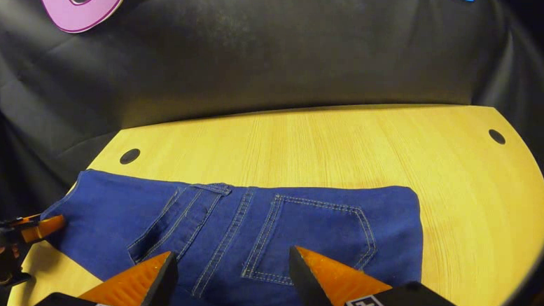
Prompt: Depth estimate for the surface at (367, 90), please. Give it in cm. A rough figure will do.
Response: Estimated at 43 cm.

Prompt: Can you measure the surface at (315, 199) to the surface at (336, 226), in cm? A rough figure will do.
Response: Just about 5 cm.

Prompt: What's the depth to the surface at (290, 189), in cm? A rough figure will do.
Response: Approximately 28 cm.

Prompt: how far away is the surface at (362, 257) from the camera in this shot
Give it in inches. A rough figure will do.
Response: The camera is 8 in from the surface at (362, 257).

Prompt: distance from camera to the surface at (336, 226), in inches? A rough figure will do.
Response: Around 9 in.

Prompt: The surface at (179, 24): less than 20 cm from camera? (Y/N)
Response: N

